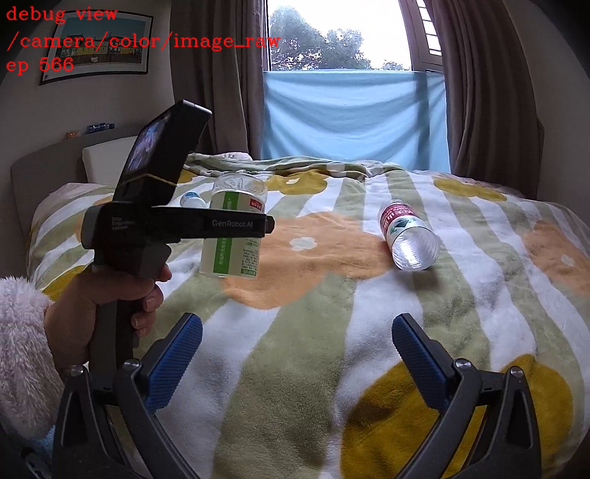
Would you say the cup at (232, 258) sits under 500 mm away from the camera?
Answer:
Yep
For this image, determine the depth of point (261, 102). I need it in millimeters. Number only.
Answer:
1052
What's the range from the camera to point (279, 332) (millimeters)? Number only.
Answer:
183
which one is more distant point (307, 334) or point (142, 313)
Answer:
point (307, 334)
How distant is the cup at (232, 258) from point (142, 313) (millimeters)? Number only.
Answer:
95
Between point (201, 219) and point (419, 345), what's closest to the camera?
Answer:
point (419, 345)
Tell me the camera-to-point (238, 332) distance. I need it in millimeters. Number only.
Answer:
187
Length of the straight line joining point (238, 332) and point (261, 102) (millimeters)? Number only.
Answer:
1254
